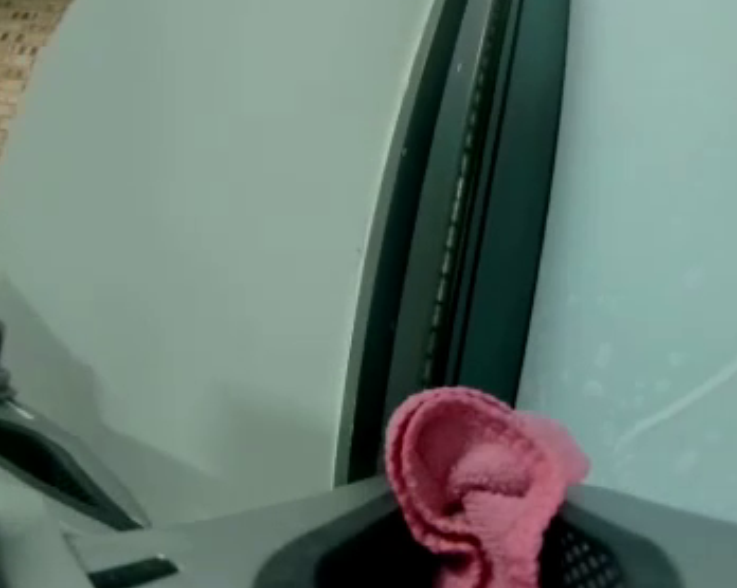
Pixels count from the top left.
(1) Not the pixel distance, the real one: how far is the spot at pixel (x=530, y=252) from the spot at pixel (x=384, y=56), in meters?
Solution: around 0.215 meters
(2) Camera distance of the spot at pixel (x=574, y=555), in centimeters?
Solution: around 5.3 centimeters
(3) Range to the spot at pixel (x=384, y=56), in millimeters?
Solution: around 252 millimeters
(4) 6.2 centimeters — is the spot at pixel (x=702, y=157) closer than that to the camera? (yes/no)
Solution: no
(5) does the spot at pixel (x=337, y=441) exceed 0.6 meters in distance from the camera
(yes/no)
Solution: no
